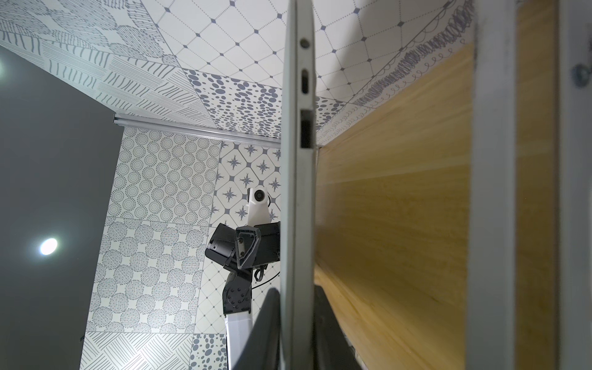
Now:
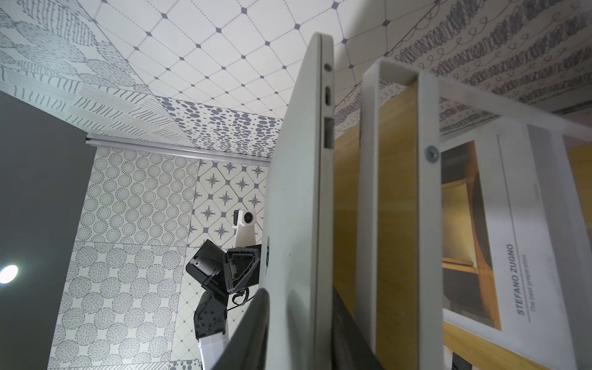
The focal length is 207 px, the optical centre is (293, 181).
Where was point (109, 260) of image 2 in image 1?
[138, 235]
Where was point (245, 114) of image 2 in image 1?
[272, 88]
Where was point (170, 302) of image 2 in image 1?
[193, 279]
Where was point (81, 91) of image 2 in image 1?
[111, 64]
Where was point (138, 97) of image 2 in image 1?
[166, 71]
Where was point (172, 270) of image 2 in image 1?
[195, 249]
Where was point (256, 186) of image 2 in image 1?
[277, 169]
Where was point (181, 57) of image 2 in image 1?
[213, 19]
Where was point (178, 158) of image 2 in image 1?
[201, 139]
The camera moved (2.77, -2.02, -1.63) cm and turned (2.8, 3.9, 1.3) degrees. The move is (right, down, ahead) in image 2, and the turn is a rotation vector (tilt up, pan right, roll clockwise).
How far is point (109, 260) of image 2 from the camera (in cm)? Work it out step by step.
In image 1: (138, 235)
Lens distortion: small
With the camera's turn undone = (138, 235) rotated by (-2.8, -3.9, -1.3) degrees = (114, 253)
Shift in y = 253 − 260 = -7 px, too small to triangulate
Estimated depth ≈ 69.1 cm
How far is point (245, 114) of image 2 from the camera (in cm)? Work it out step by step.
In image 1: (272, 88)
Lens distortion: small, but non-square pixels can throw off triangulation
Estimated depth ≈ 45.1 cm
